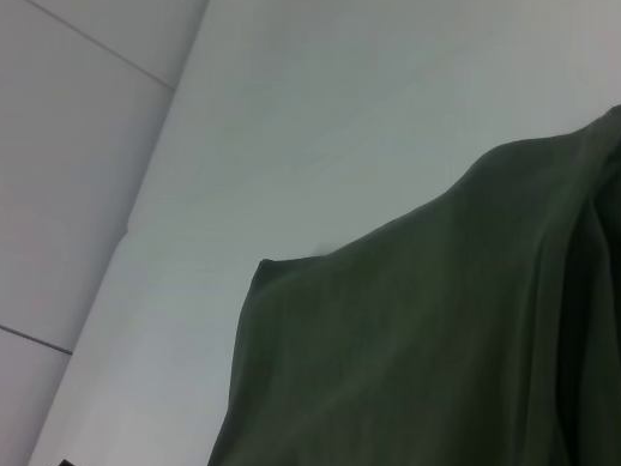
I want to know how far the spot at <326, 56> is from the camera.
24.8 in
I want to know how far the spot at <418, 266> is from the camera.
14.6 in
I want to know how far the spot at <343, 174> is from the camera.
20.0 in
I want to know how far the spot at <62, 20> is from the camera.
37.8 in
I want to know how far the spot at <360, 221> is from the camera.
18.2 in
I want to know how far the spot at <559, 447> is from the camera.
9.2 in
